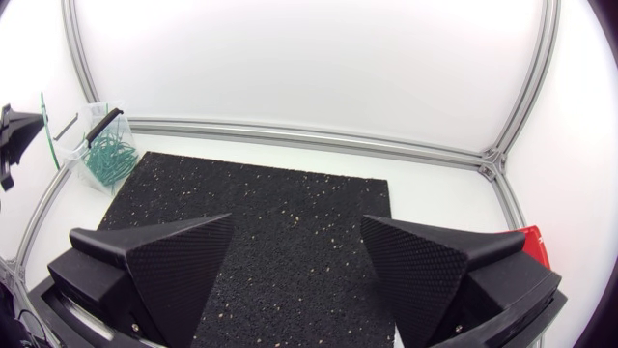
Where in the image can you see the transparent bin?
(104, 145)

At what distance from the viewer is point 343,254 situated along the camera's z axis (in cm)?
32.4

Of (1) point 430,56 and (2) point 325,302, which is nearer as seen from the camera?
(2) point 325,302

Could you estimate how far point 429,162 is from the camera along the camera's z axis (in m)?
0.487

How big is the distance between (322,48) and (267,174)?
274 millimetres

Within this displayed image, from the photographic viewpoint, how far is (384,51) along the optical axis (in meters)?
0.366

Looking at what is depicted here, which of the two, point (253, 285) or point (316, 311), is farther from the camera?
point (253, 285)

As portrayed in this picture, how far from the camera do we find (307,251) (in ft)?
1.075

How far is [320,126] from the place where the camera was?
0.515 m

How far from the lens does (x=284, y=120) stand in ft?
1.712

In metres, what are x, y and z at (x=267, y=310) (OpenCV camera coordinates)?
(-0.045, 0.209, 0.259)

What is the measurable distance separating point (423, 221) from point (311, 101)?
350mm

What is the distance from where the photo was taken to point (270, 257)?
319 mm

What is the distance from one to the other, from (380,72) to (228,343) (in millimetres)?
542

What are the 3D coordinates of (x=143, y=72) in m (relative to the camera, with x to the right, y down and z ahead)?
(-0.433, -0.252, 0.455)

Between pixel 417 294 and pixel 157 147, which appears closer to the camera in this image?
pixel 417 294

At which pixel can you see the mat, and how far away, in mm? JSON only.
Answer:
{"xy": [270, 208], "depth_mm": 385}

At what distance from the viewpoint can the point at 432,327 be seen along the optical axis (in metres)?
0.049

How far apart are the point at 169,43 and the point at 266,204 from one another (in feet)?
1.436
